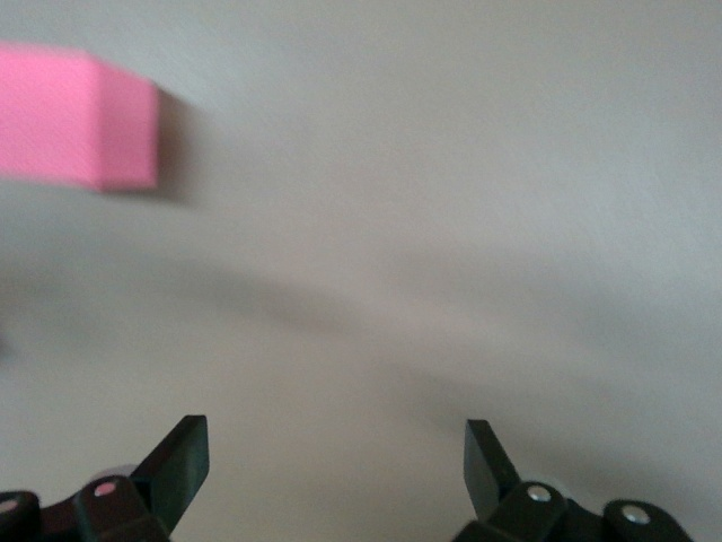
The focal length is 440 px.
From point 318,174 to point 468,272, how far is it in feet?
0.37

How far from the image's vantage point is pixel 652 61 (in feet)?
0.82

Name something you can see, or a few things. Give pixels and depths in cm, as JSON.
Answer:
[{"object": "pink-looking block", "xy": [73, 115], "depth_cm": 20.9}]

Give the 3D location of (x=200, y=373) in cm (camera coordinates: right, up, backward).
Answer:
(-11.3, -6.7, -29.9)

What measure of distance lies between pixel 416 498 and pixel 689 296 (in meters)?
0.23

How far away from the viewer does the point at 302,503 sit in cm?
31.9

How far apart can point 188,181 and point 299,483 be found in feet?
0.73

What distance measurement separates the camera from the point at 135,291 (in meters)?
0.29

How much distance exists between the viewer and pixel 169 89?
10.26 inches

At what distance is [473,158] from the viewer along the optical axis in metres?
0.27

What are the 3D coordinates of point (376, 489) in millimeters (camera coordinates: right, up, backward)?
(8, -154, -315)

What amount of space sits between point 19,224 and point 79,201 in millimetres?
44

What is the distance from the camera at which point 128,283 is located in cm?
28.7

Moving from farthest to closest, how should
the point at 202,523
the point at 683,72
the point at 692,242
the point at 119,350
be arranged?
the point at 202,523 → the point at 119,350 → the point at 692,242 → the point at 683,72

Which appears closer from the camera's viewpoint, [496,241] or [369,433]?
[496,241]

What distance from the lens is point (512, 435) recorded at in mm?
303

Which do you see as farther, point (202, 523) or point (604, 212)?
point (202, 523)

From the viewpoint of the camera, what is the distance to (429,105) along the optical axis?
259 mm
